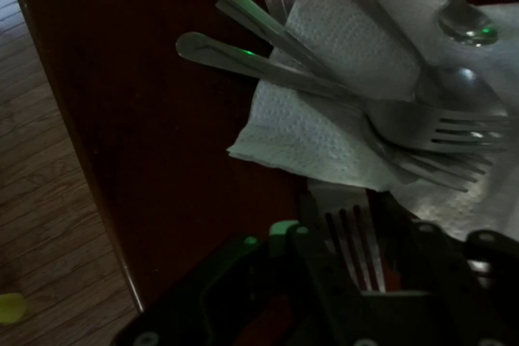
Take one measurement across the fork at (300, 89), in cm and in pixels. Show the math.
Real span: about 18.0 cm
Endpoints: (184, 58), (503, 145)
Span in pixels = sqrt((503 - 184)^2 + (145 - 58)^2) = 331 px
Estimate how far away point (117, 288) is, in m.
0.958
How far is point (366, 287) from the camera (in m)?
0.170
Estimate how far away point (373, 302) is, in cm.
9.3
